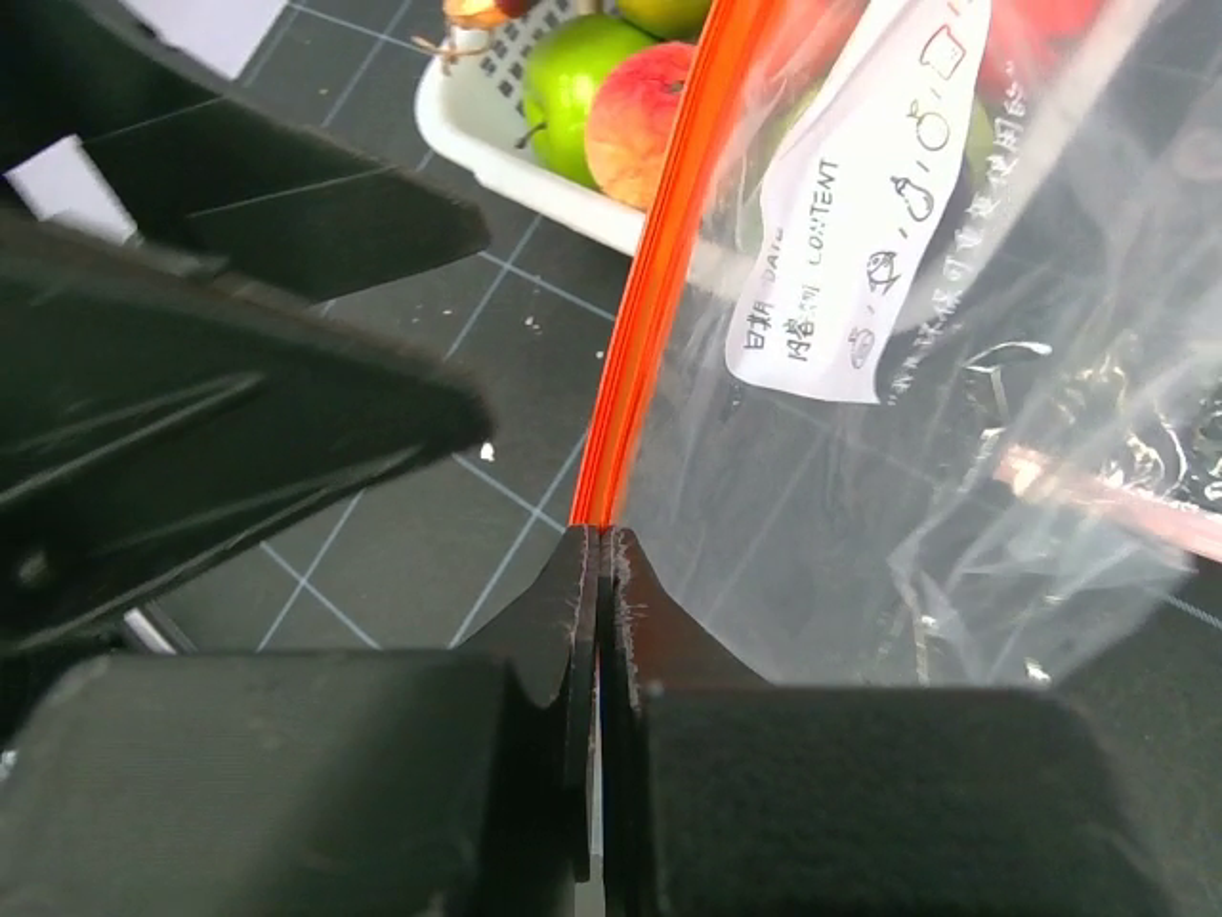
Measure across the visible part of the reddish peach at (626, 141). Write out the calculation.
True size ≈ 5.6 cm
Edges: (611, 197), (652, 47)
Size in the image = √((652 − 611)² + (197 − 47)²) = 156 px
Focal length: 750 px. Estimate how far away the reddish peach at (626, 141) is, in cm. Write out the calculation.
Distance from the camera = focal length × true size / size in the image = 750 × 5.6 / 156 = 26.9 cm
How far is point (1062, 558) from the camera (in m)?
0.298
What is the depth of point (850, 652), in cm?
31.5
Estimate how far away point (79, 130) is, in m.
0.161
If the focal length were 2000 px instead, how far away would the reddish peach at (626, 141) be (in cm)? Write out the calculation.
Distance from the camera = focal length × true size / size in the image = 2000 × 5.6 / 156 = 71.8 cm
